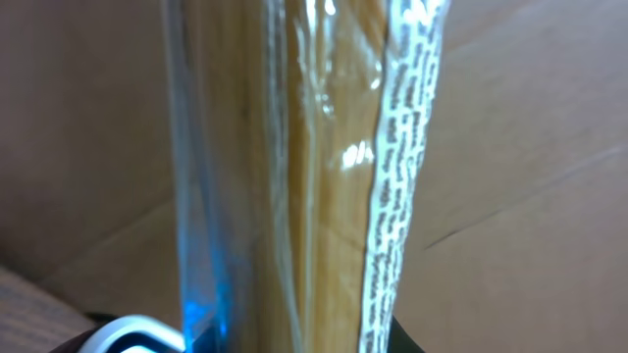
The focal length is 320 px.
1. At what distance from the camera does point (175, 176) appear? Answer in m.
Approximately 0.195 metres.
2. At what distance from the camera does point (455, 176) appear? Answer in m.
Approximately 0.226 metres.
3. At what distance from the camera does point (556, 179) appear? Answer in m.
Approximately 0.235 metres.
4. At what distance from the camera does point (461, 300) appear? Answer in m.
Approximately 0.275 metres.
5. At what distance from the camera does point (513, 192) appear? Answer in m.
Approximately 0.236 metres.
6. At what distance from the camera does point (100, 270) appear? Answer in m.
Approximately 0.217 metres.
